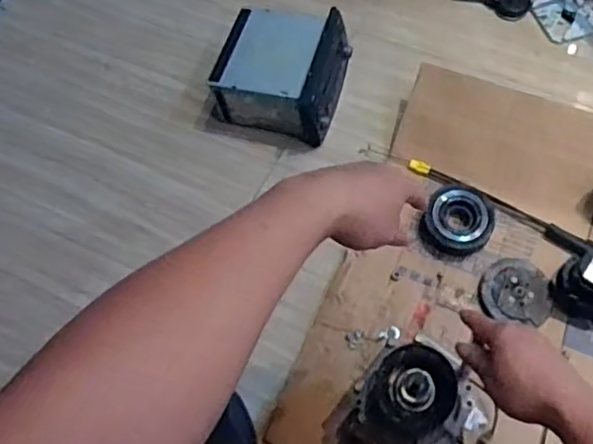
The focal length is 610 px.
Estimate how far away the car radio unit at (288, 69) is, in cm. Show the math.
Endpoints: (209, 77), (345, 77)
Actual size: about 23.1 cm
Size in pixels = 345 - 209 = 136 px
Depth = focal length * actual size / size in pixels = 610 * 23.1 / 136 = 103.6 cm
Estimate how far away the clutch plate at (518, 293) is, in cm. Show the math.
Endpoints: (476, 293), (550, 293)
Actual size: about 10.6 cm
Size in pixels = 550 - 476 = 74 px
Depth = focal length * actual size / size in pixels = 610 * 10.6 / 74 = 87.4 cm
